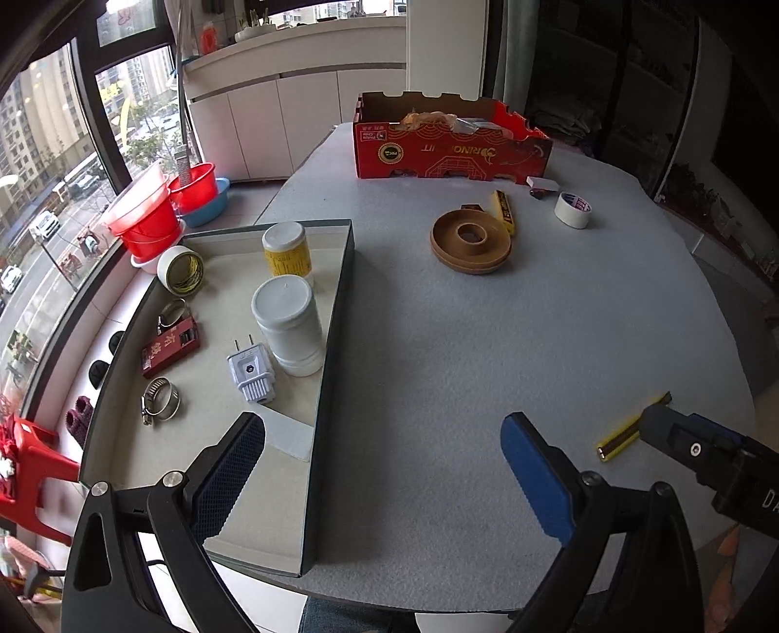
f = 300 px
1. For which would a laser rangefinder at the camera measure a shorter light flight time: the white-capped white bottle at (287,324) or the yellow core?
the white-capped white bottle
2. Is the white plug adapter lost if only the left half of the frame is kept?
no
